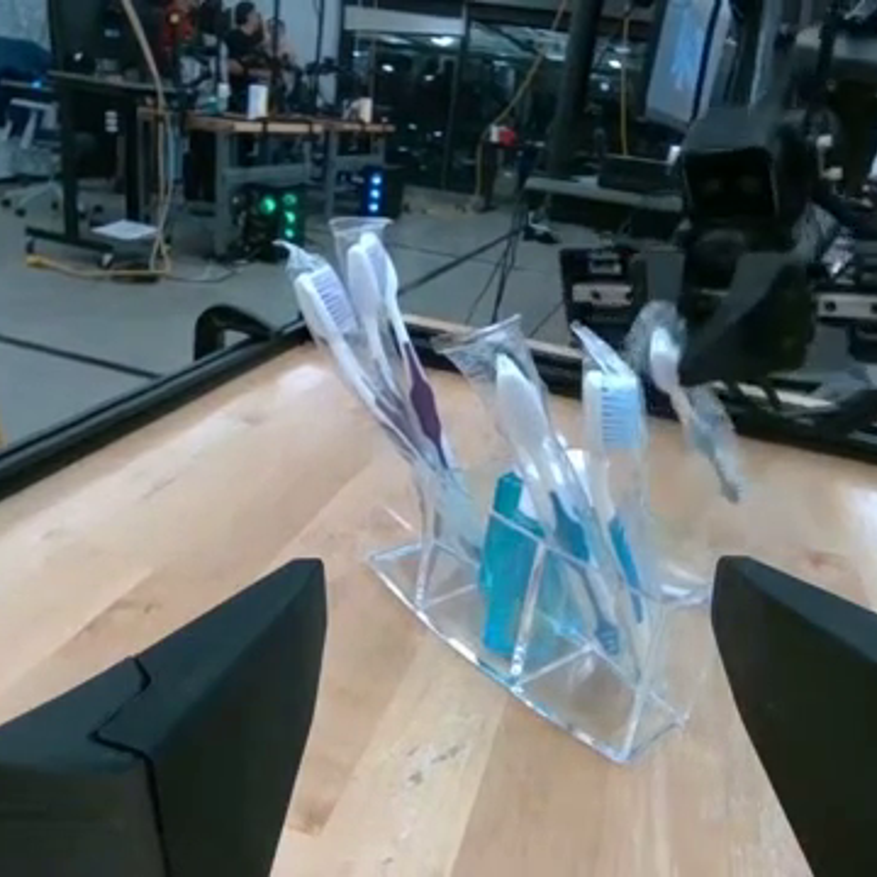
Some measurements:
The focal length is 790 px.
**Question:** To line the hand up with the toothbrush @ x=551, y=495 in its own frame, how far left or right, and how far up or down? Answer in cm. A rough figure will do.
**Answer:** 4 to the right, 8 down

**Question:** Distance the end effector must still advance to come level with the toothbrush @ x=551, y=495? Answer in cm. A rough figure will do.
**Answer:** 21

